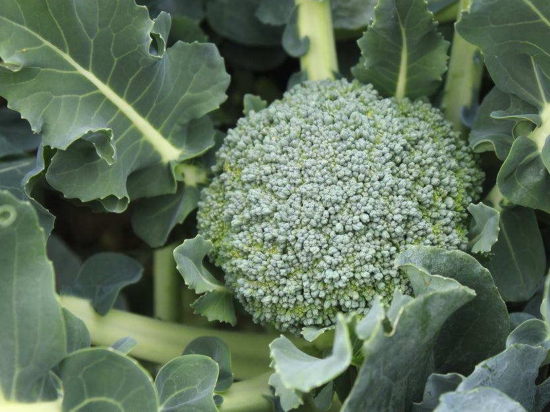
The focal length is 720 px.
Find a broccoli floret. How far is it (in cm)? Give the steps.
Pixel: (332, 200)
Edges: (215, 262), (457, 135)
Span in the image = √((457 - 215)² + (262 - 135)²) = 273 px
True span ≈ 14.9 cm
Depth = focal length · true span / span in the image = 720 · 14.9 / 273 = 39.3 cm
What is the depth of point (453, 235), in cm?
39.0
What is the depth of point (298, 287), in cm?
38.4
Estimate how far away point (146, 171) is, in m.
0.43
